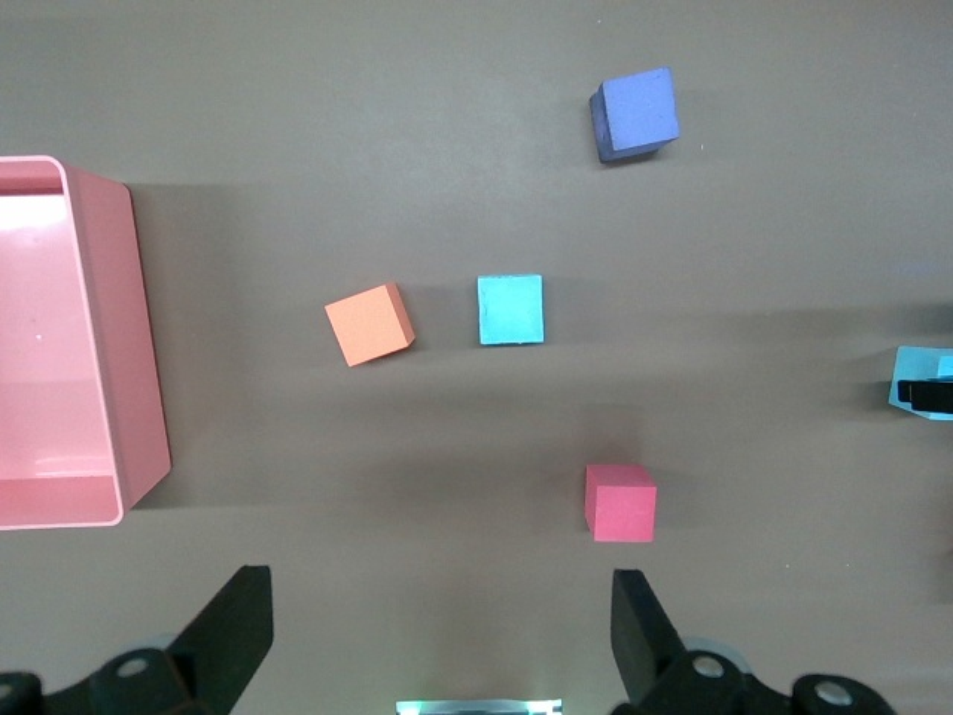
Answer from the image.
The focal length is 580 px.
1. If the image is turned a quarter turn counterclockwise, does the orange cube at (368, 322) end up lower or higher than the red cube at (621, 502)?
Lower
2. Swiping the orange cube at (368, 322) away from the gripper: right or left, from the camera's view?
Left
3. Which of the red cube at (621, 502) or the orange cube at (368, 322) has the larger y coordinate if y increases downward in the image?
The red cube
